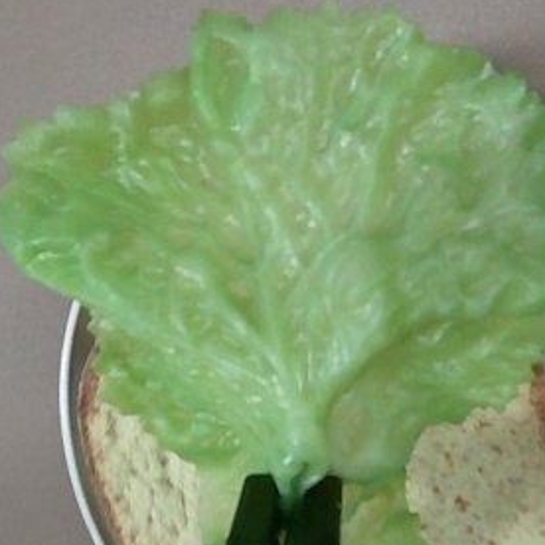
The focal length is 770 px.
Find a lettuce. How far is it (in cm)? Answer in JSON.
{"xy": [305, 232], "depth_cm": 14.3}
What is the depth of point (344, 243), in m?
0.143
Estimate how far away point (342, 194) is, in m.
0.143
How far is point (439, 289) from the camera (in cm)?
14.6
